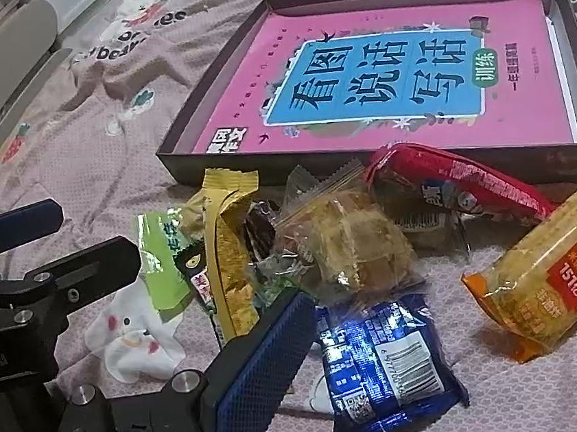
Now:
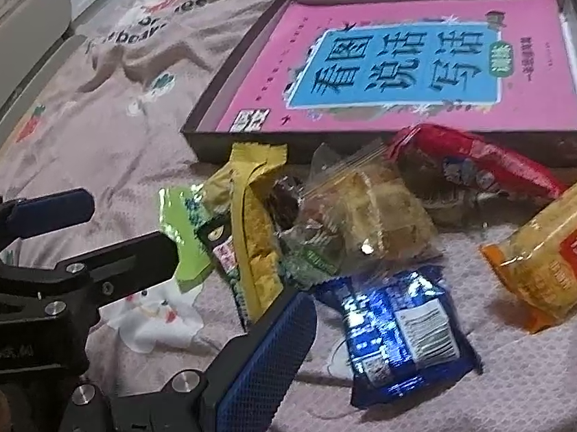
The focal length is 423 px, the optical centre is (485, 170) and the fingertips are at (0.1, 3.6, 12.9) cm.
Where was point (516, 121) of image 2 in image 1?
[501, 135]
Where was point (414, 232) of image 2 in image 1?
[392, 261]
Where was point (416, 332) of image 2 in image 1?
[397, 367]
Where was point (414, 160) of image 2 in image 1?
[392, 182]
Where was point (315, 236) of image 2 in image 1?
[291, 266]
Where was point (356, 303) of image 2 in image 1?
[334, 337]
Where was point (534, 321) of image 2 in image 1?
[522, 350]
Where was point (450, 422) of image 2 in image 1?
out of view
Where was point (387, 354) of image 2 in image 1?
[368, 391]
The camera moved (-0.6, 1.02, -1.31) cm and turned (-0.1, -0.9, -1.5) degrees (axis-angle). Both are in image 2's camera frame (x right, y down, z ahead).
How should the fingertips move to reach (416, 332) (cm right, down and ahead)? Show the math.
Match in image 1: (397, 367)
Lens distortion: too large to triangulate
Depth by eye ≈ 17.4 cm
Right of the camera ≈ -3.1 cm
Down from the camera ≈ 7.1 cm
Offset = (right, down, depth) - fingertips = (-3.1, 7.1, 17.4) - (0.1, 3.6, 12.9) = (-3.2, 3.5, 4.5) cm
Is that point where the fingertips would close? no
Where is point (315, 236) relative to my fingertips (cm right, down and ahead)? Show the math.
Match in image 1: (291, 266)
Lens distortion: too large to triangulate
Depth by eye ≈ 19.9 cm
Right of the camera ≈ -8.6 cm
Down from the camera ≈ 3.4 cm
Offset = (right, down, depth) - fingertips = (-8.6, 3.4, 19.9) - (0.1, 3.6, 12.9) = (-8.7, -0.2, 7.0) cm
Is that point where the fingertips would close? no
